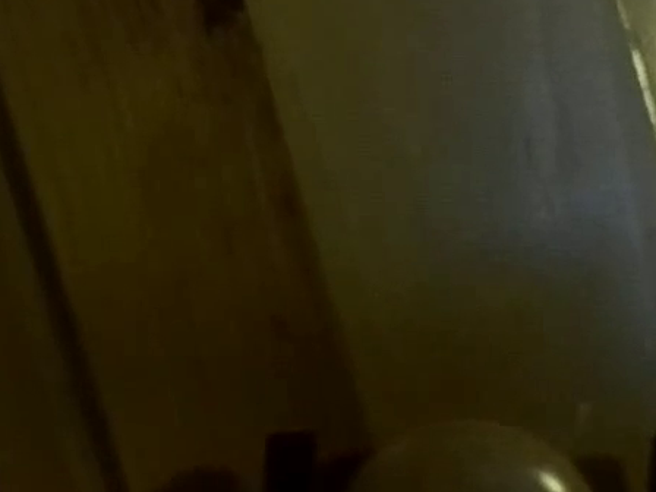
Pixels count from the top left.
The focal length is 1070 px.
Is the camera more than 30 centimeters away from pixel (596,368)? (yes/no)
No.
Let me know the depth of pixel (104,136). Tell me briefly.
Approximately 19.3 centimeters.
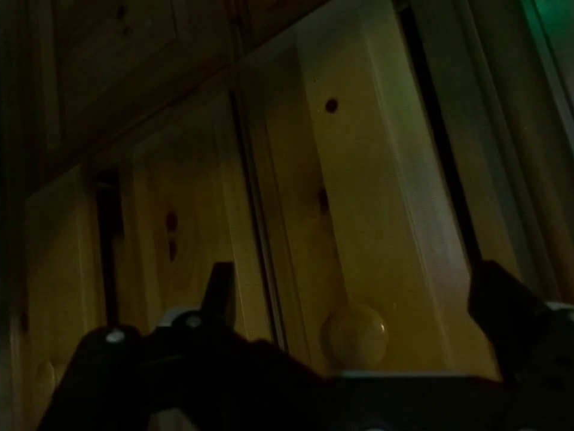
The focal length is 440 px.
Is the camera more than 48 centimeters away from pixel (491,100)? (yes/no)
No.
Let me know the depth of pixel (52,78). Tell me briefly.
Approximately 74.2 centimeters.
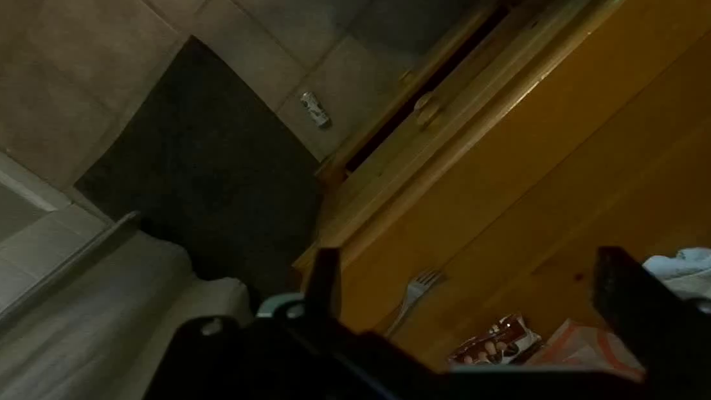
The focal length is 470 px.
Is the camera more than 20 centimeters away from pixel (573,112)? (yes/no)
Yes.
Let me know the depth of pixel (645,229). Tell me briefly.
Approximately 51.3 centimeters.
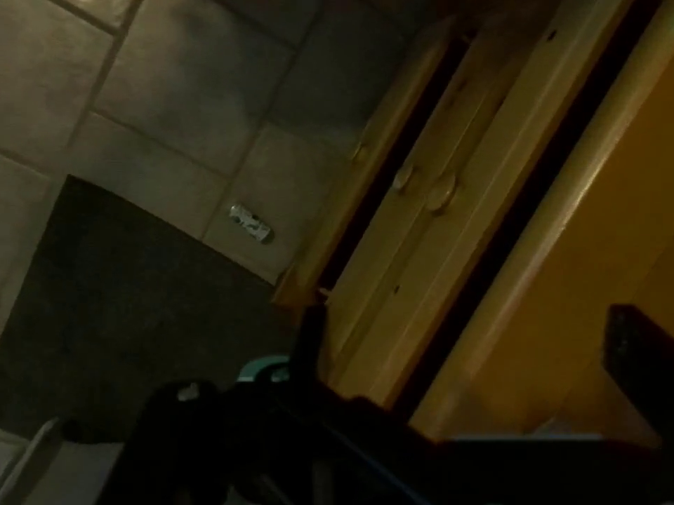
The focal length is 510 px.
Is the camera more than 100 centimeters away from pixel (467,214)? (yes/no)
No.
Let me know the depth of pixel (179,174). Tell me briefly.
Approximately 116.1 centimeters.
